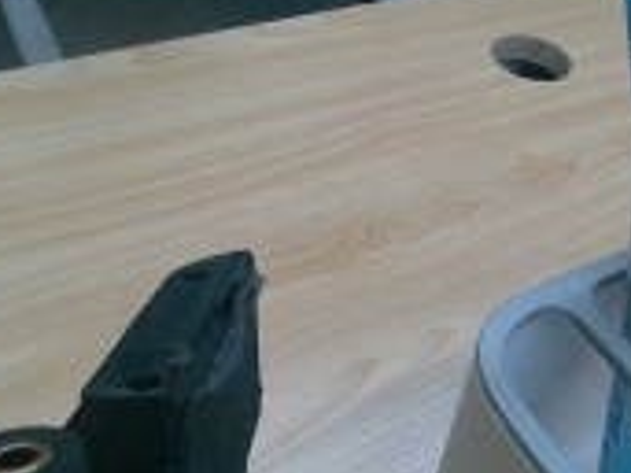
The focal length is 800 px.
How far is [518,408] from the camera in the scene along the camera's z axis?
0.547ft

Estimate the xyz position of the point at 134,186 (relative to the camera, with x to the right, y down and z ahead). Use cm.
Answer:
(-8.1, -2.2, 37.2)

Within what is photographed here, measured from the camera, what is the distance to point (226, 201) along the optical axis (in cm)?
36.9

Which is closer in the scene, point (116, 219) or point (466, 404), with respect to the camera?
point (466, 404)

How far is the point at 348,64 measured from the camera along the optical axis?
455 mm

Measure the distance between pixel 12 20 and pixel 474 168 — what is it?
1346mm

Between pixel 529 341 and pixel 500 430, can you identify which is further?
pixel 529 341

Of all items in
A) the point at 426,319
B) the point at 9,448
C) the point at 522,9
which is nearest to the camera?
the point at 9,448

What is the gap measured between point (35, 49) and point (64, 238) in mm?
1237

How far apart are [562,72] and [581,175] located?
9.5 centimetres

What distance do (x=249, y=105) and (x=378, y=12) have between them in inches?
4.97

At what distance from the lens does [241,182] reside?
37.9 centimetres

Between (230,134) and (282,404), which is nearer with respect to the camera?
(282,404)

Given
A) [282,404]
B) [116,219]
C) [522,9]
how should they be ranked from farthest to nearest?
[522,9] > [116,219] > [282,404]

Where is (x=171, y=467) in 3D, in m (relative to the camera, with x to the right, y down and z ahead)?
(-0.013, 0.021, 0.072)

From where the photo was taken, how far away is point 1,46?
1.535 m

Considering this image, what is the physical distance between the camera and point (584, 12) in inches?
20.58

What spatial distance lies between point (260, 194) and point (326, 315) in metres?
0.076

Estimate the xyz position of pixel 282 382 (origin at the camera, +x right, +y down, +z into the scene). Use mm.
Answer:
(-12, 55, 303)

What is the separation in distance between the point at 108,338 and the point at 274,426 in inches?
2.92

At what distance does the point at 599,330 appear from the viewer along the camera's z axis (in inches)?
7.27

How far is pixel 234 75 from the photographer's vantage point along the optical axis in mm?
438

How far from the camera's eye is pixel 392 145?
0.408 m
